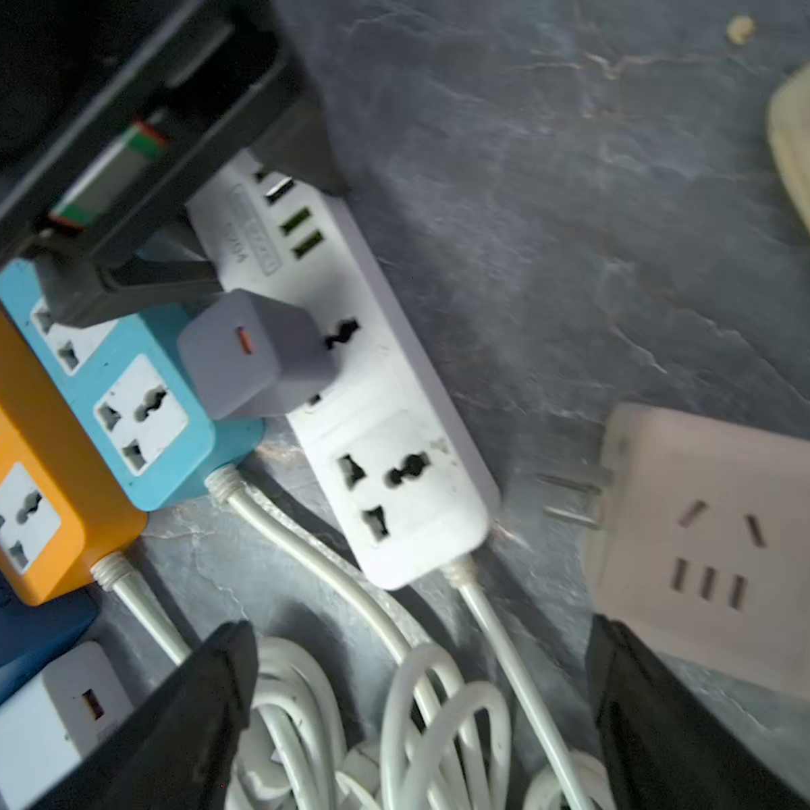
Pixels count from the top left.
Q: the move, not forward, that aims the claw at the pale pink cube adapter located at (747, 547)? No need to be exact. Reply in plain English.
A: Correction is 3 inches to the right and 0 inches up.
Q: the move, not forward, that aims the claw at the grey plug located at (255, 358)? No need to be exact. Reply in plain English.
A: Correction is 2 inches to the left and 2 inches up.
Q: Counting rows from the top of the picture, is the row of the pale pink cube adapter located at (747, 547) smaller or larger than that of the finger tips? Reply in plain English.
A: The row number is smaller for the pale pink cube adapter located at (747, 547).
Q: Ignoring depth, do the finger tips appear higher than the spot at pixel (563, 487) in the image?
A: No.
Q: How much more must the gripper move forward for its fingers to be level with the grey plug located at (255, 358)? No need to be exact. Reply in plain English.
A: 2 inches more.
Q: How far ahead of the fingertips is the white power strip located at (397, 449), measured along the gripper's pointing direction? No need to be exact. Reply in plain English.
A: Roughly 3 inches.
